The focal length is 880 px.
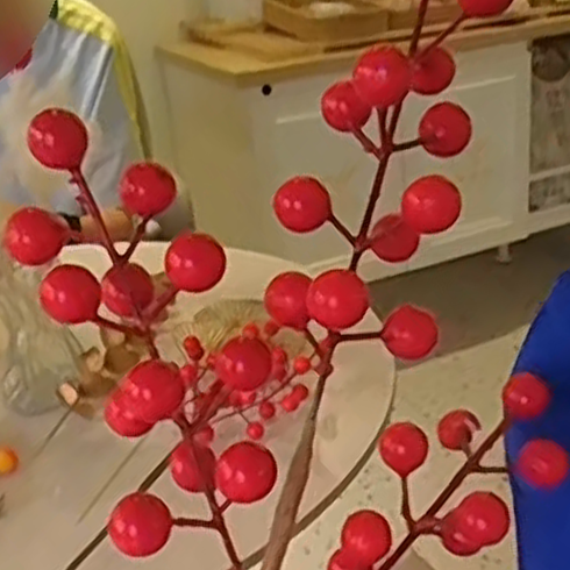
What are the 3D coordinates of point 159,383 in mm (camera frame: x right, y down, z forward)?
(-28, 22, 196)

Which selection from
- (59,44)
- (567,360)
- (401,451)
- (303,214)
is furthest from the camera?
(59,44)

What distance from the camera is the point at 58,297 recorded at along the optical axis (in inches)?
7.85

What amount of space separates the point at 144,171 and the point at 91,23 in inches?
45.61

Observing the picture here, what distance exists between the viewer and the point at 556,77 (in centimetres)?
252.7

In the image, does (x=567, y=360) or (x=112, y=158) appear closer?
(x=567, y=360)

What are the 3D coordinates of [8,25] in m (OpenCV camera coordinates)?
(-0.244, -0.230, 0.786)

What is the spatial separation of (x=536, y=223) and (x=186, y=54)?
98.2 cm

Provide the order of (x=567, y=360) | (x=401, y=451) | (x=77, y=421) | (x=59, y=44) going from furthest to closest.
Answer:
(x=59, y=44)
(x=77, y=421)
(x=567, y=360)
(x=401, y=451)

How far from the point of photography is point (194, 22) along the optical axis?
2266 millimetres

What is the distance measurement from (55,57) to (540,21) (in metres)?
1.481

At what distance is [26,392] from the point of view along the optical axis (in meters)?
0.730

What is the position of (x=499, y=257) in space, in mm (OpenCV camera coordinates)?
(630, -80, 2574)

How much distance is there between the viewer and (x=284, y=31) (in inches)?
82.55

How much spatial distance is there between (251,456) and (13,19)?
0.684 metres

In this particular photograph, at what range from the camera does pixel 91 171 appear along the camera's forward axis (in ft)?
4.398

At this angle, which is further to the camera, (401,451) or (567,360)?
(567,360)

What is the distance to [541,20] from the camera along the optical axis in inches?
91.36

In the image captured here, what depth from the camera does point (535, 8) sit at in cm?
227.7

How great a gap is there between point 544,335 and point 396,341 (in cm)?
8.7

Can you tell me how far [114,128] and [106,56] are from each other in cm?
12.1

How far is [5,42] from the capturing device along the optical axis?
79.7cm
